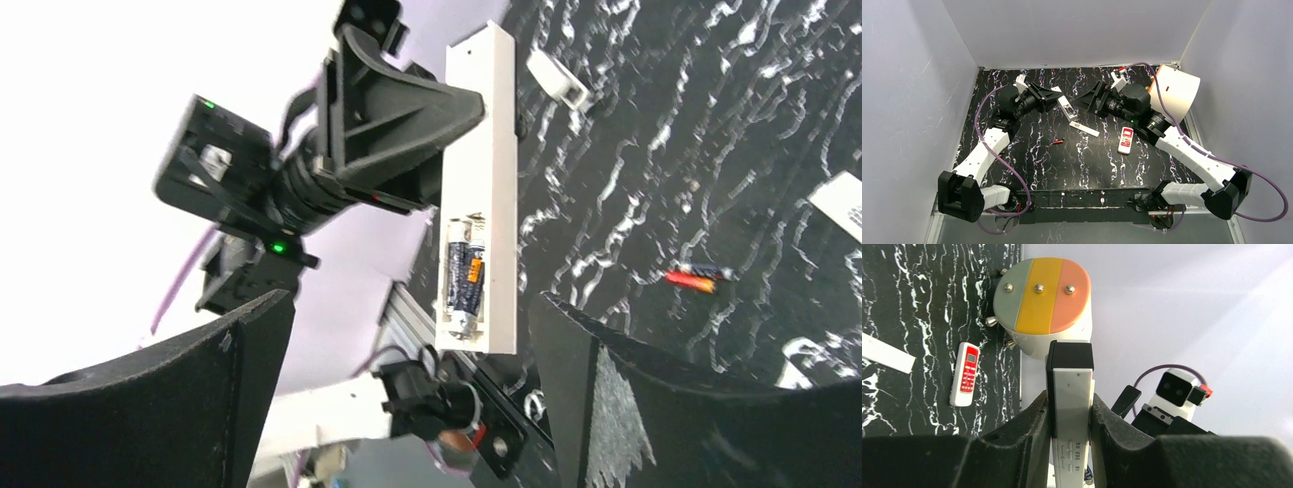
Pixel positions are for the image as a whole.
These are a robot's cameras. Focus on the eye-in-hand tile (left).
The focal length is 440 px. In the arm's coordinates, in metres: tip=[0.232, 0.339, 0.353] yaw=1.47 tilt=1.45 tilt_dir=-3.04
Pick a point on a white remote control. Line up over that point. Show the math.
White remote control: at (477, 193)
Going straight down, the gripper lands at: (811, 382)
Gap right in the image: about -0.001 m
Gap up in the image: about 0.056 m
Image right, in the arm's axes = (cos(yaw), sin(yaw)) = (cos(1.47), sin(1.47)) = (0.101, 0.995)
Image up, in the arm's axes = (-sin(yaw), cos(yaw)) = (-0.995, 0.101)
Move = gap right * image right + gap up * image up = -0.001 * (0.101, 0.995) + 0.056 * (-0.995, 0.101) = (-0.056, 0.005) m
New position = tip + move = (0.232, 0.339) + (-0.056, 0.005) = (0.176, 0.344) m
Distance to move = sqrt((-0.056)^2 + 0.005^2) = 0.056 m
Lined up to begin with (within 0.02 m)? 0.056 >= 0.02, so no
